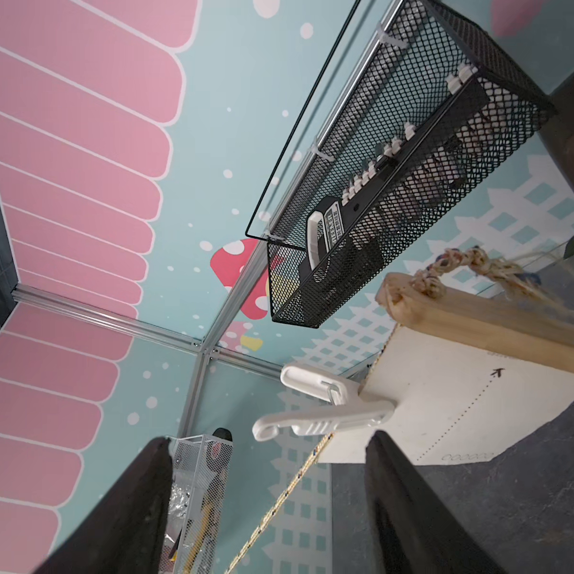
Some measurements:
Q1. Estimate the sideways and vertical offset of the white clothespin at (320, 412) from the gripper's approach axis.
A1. 1 in to the right, then 1 in down

